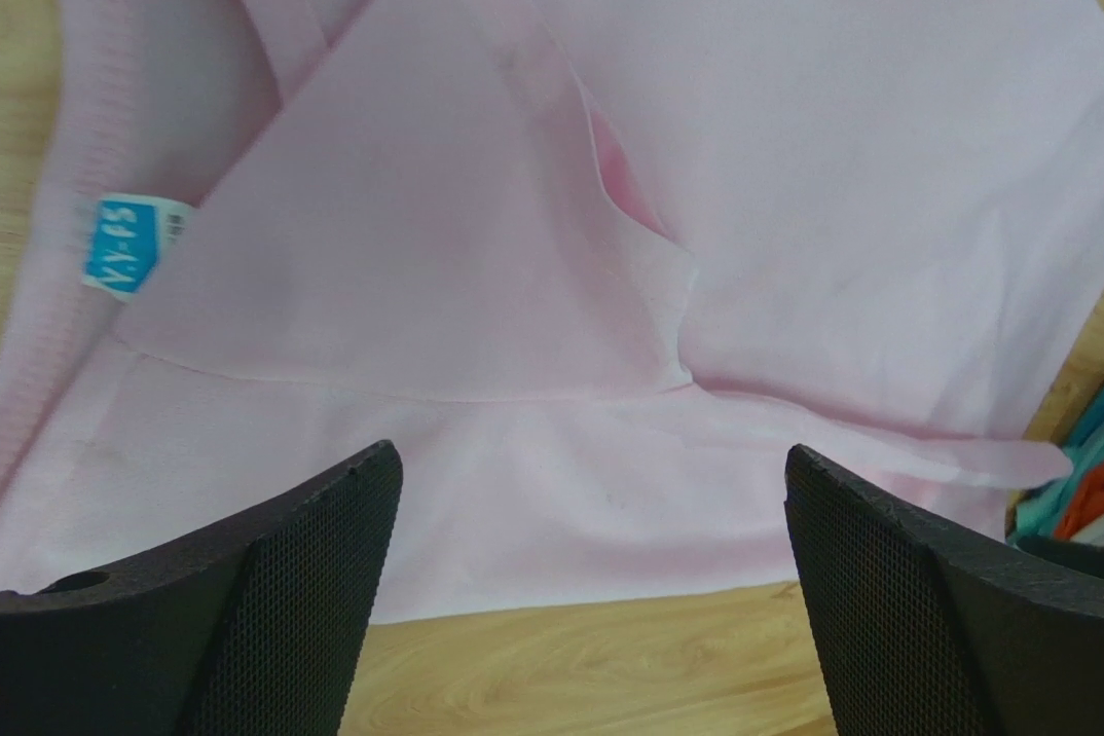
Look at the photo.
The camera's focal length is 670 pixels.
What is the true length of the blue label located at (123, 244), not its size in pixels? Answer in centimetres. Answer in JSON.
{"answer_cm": 2.4}
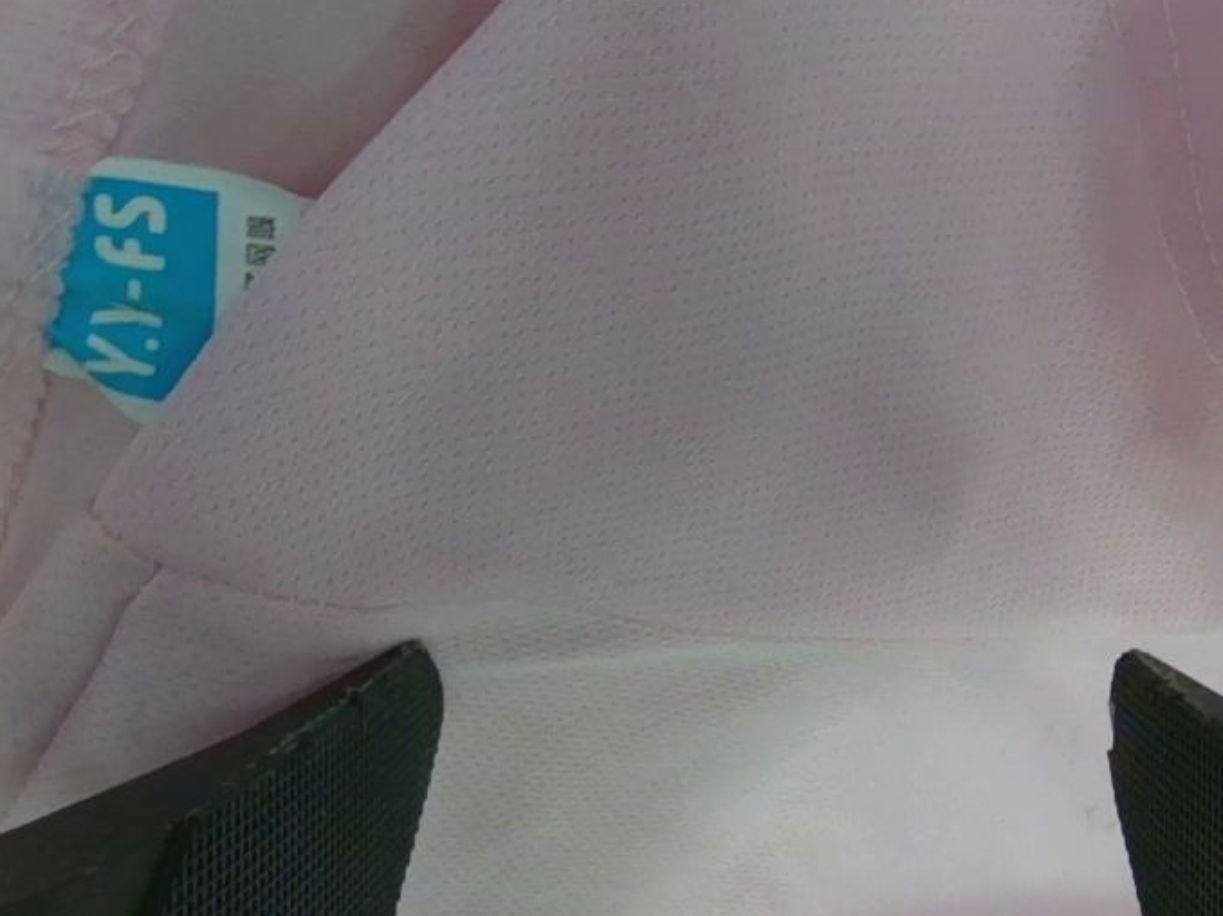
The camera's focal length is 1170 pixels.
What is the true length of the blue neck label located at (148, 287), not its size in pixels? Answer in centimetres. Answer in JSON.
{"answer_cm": 2.5}
